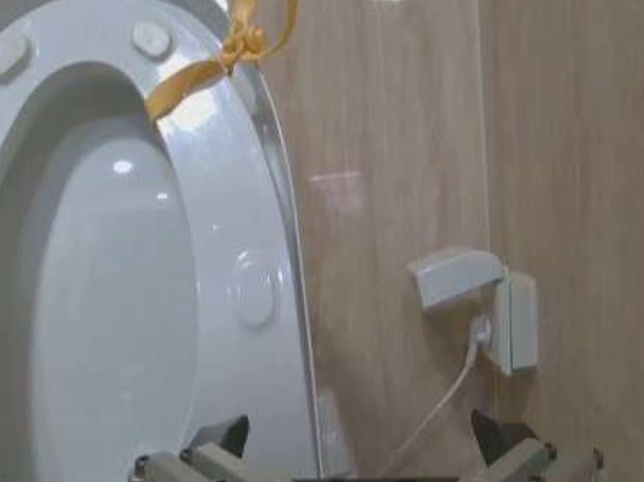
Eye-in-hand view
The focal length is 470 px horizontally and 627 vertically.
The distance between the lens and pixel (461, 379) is 0.653 m.
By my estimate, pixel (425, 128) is 0.698 m from the camera.
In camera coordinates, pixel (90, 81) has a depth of 0.449 m.
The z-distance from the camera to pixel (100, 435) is 0.424 m.
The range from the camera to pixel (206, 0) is 0.459 m.
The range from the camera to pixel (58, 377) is 0.432 m.
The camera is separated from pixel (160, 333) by 0.436 m.
